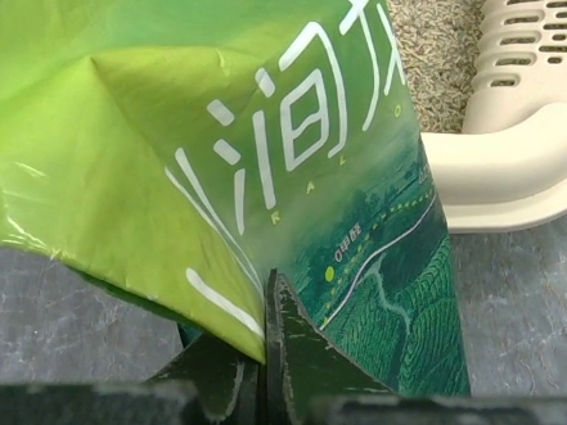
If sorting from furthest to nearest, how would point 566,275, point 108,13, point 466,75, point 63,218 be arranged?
point 466,75 → point 566,275 → point 108,13 → point 63,218

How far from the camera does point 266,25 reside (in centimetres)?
12.4

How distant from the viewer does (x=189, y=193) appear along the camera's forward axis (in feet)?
0.32

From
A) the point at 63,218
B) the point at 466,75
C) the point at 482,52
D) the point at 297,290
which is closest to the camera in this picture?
the point at 63,218

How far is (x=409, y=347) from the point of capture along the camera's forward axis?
0.19 meters

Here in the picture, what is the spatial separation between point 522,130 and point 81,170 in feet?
0.71

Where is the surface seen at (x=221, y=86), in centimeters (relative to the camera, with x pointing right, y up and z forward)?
(-1.2, 2.4, 10.6)

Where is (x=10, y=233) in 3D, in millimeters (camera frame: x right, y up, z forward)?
(-36, -3, 72)

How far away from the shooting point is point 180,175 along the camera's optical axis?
0.10 metres

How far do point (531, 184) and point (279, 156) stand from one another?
16.6 cm

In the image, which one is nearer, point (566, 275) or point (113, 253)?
point (113, 253)

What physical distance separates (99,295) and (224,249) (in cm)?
33.4

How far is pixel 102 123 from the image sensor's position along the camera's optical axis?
0.09 meters

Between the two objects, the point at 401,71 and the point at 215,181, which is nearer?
the point at 215,181

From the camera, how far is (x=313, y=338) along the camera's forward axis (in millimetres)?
100

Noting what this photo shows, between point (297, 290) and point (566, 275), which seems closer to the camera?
point (297, 290)

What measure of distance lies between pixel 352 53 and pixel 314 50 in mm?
17

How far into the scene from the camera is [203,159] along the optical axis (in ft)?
0.35

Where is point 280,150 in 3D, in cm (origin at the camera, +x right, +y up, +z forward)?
(-0.1, 1.4, 12.7)

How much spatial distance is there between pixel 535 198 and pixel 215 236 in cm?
20.0

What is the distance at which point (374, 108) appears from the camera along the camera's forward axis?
157mm

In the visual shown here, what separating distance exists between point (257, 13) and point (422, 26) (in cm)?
26.7

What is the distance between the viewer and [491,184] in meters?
0.25
